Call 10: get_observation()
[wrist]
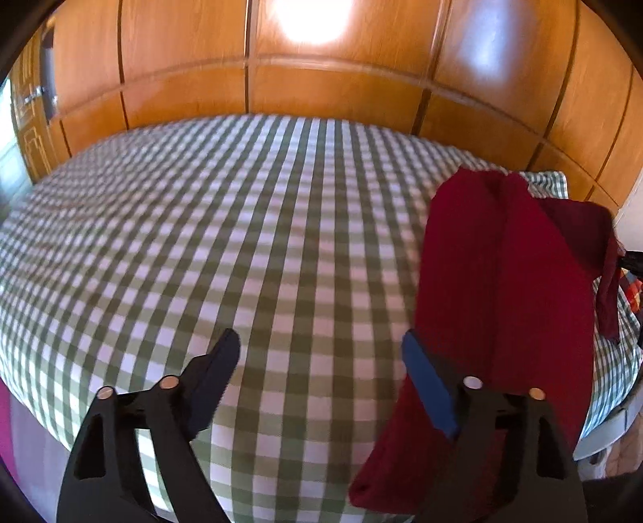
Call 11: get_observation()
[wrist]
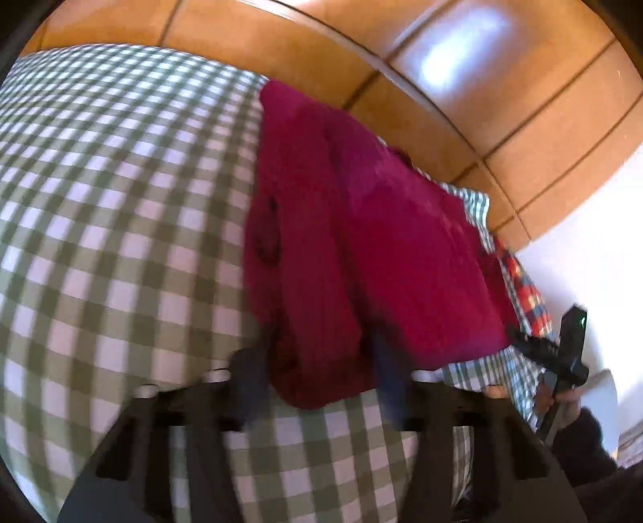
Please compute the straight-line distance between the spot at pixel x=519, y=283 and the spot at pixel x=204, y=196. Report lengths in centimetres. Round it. 83 centimeters
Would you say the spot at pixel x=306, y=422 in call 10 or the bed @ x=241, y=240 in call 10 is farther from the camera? the bed @ x=241, y=240 in call 10
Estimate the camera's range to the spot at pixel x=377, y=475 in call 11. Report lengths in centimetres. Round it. 11 centimeters
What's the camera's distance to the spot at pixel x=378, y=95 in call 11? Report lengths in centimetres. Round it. 41 centimeters
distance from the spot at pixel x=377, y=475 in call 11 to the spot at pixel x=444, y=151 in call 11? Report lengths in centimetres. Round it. 67 centimeters
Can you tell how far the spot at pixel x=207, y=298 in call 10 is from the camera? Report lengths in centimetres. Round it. 19 centimeters
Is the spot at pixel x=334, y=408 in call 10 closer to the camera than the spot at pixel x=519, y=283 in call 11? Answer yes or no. yes
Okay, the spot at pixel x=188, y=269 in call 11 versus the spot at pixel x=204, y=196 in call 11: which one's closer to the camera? the spot at pixel x=188, y=269 in call 11
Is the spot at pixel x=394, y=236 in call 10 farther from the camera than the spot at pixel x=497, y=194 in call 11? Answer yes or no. no
